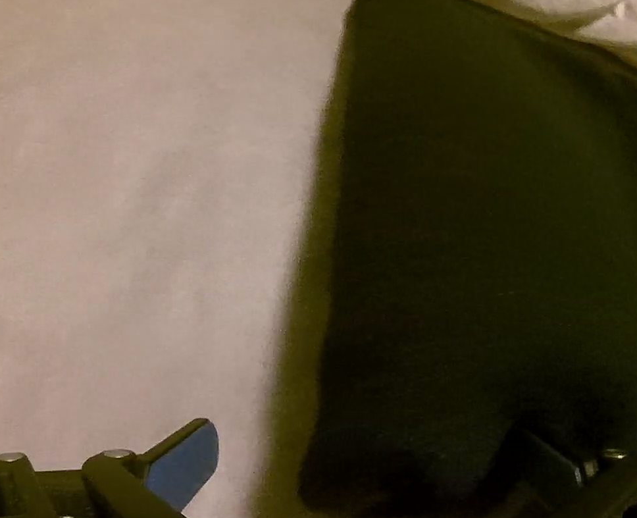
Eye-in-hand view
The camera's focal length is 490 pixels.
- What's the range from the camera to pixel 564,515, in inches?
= 2.6
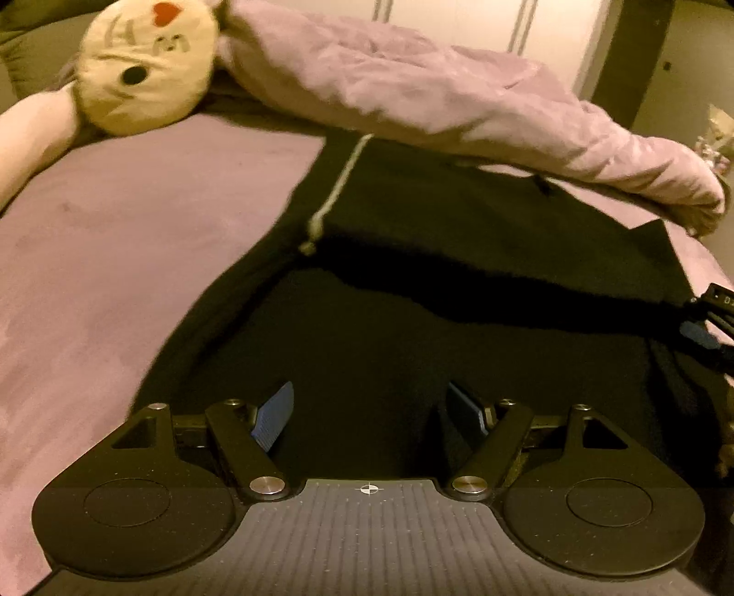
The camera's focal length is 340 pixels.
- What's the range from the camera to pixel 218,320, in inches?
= 7.6
